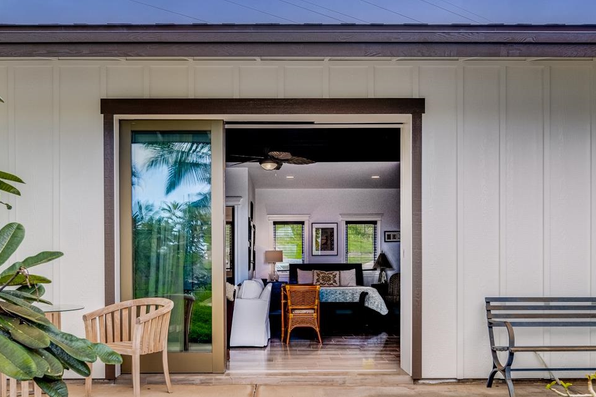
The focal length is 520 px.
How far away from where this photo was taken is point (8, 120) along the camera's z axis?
14.8ft

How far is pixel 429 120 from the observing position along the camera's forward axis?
459cm

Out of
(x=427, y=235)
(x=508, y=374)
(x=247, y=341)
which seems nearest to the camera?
(x=508, y=374)

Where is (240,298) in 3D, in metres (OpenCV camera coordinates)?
(-0.76, 1.36, 6.84)

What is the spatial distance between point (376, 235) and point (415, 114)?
817 centimetres

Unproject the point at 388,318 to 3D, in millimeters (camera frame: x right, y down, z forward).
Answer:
(1449, 1944, 8190)

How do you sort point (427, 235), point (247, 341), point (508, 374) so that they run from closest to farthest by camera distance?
point (508, 374) → point (427, 235) → point (247, 341)

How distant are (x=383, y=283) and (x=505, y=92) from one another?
5829mm

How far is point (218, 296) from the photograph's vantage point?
463cm

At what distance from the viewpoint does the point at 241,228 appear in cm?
1018

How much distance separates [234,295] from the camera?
7090mm

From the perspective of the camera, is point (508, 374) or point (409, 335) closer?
point (508, 374)

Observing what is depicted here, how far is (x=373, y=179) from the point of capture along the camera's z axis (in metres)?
11.3

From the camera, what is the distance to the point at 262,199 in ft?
40.4

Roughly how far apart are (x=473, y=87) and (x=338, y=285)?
18.8 ft

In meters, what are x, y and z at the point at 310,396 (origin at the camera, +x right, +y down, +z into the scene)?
(0.09, 1.50, 3.74)

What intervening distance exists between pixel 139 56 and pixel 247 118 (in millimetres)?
1048

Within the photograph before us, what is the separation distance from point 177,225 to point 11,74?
1853 millimetres

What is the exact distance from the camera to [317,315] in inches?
265

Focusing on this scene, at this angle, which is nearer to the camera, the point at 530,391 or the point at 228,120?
the point at 530,391

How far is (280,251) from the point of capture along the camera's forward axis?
10.4 m

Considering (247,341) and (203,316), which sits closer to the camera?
(203,316)

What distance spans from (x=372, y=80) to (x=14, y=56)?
2820 mm
